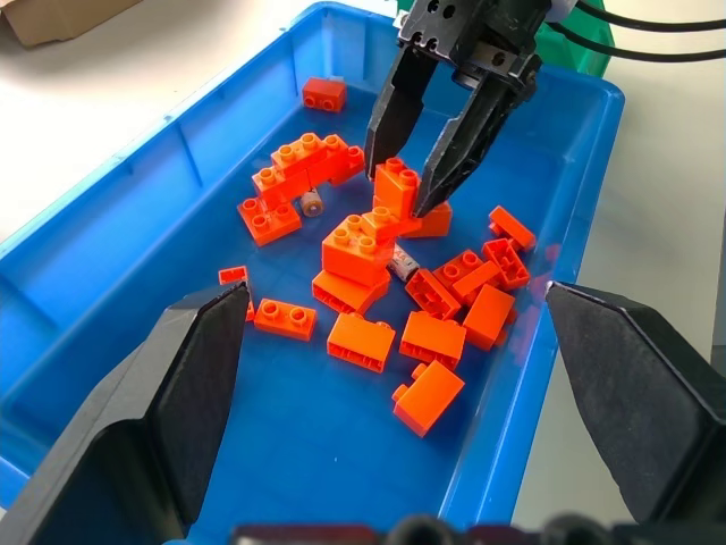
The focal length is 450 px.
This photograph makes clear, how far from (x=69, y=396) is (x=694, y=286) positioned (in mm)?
345

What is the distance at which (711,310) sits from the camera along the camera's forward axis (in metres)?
0.256

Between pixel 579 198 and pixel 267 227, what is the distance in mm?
166

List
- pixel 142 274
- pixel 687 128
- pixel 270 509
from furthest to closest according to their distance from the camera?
pixel 687 128 → pixel 142 274 → pixel 270 509

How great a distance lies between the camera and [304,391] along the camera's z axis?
0.701ft

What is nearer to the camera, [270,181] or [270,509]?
[270,509]

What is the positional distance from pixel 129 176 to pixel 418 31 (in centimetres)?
16.0

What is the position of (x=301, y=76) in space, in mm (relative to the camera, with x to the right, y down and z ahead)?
(-45, -147, 331)

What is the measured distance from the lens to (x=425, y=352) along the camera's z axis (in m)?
0.220

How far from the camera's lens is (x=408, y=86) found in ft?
0.767

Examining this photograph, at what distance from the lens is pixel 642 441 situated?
66 mm

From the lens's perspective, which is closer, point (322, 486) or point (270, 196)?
point (322, 486)

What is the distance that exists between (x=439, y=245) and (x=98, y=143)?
0.245 meters

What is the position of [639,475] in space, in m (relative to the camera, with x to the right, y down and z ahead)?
(0.042, 0.030, 0.067)

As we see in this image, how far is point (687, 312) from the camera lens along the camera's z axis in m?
0.254

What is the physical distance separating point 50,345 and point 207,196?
0.119 meters

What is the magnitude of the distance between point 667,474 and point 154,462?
0.234 feet

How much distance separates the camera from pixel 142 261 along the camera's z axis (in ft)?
0.818

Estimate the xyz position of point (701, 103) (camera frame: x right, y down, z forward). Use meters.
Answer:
(0.292, -0.146, 0.377)

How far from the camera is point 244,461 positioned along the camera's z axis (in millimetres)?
195

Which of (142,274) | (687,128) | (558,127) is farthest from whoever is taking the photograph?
(687,128)

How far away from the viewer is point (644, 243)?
28.1cm

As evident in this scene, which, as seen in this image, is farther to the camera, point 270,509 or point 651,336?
point 270,509
